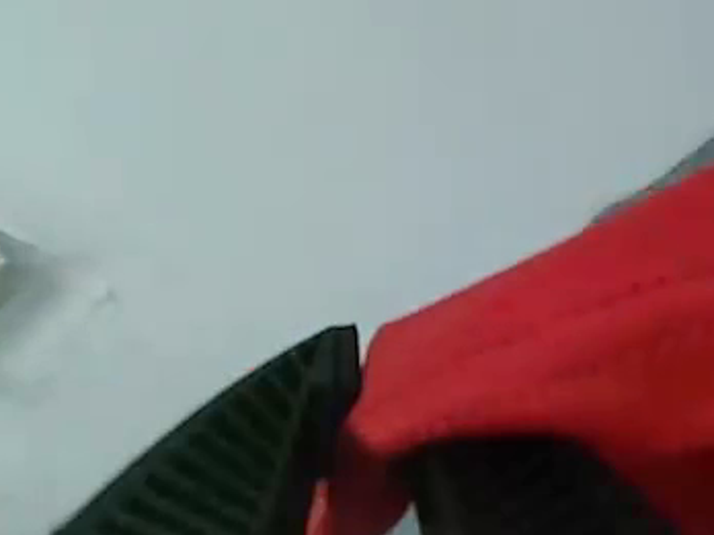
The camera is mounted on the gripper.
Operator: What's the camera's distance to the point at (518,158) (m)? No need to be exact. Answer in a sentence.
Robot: The point at (518,158) lies at roughly 0.52 metres from the camera.
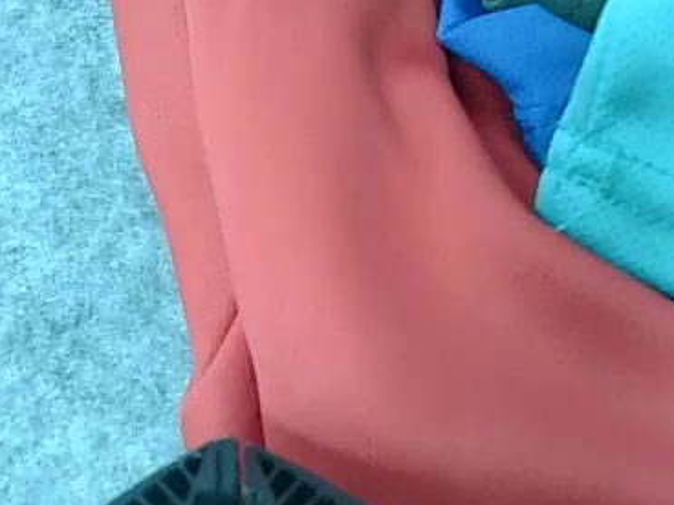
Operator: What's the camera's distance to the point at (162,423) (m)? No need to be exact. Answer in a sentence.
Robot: The point at (162,423) lies at roughly 0.16 metres from the camera.
